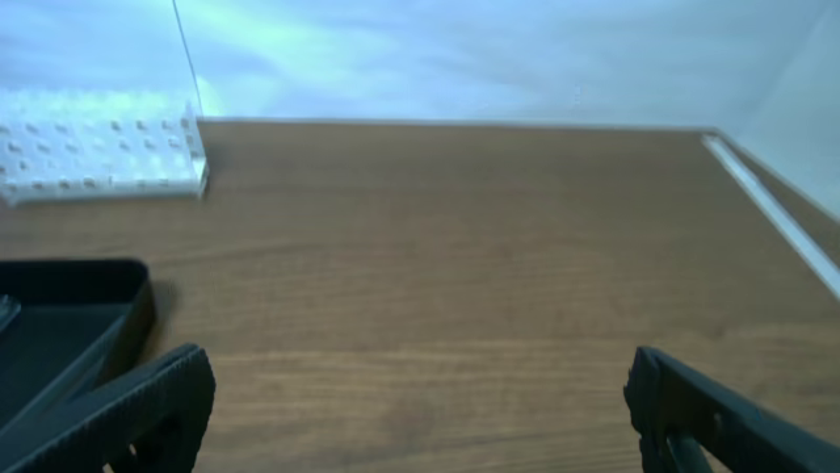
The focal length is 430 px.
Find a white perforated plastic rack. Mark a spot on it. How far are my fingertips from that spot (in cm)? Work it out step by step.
Where the fingertips would meet: at (422, 368), depth ≈ 9.8 cm
White perforated plastic rack: at (95, 145), depth ≈ 39.5 cm
Ahead = object depth − fingertip depth = 39.5 − 9.8 = 29.7 cm
Right of the fingertips ≈ -30.3 cm
Down from the fingertips ≈ -11.8 cm
Distance = √(ahead² + right² + down²) = √(29.7² + (-30.3)² + (-11.8)²) = 44.0 cm
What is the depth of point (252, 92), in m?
0.561
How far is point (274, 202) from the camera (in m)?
0.449
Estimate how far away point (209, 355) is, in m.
0.307
